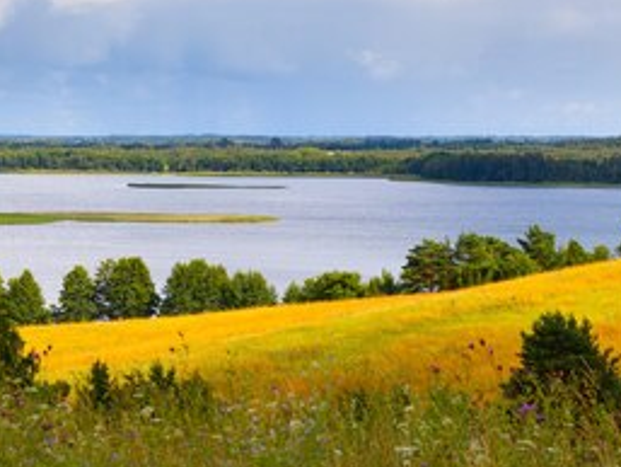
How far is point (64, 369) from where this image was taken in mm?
40652

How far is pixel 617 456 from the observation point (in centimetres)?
792

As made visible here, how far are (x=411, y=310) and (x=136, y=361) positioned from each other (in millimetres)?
12782

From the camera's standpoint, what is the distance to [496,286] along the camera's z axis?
5834 cm

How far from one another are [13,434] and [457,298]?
145 ft

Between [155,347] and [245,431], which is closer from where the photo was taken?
[245,431]

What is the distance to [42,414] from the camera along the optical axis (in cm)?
899

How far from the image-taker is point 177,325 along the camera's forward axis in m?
58.6

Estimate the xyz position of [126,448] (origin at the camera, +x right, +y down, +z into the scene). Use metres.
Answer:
(-1.04, 1.22, 7.80)

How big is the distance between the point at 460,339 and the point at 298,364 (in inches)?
258

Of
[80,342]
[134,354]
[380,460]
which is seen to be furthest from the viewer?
[80,342]

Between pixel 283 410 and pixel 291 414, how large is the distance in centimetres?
10

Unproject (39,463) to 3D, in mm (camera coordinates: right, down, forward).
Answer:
(-1403, 1190, 7127)

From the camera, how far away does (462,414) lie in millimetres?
8624

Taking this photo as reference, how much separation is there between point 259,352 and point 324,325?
273 inches

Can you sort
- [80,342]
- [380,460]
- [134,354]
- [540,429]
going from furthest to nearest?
[80,342]
[134,354]
[540,429]
[380,460]

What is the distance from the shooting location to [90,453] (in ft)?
25.0

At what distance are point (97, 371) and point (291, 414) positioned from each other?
6.19m

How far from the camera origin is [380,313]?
50062 mm

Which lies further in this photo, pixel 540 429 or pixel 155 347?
pixel 155 347

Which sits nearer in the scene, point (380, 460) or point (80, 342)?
point (380, 460)

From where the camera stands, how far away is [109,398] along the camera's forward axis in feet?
49.9

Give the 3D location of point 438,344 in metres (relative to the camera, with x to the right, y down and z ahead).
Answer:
(3.79, 3.29, 40.93)
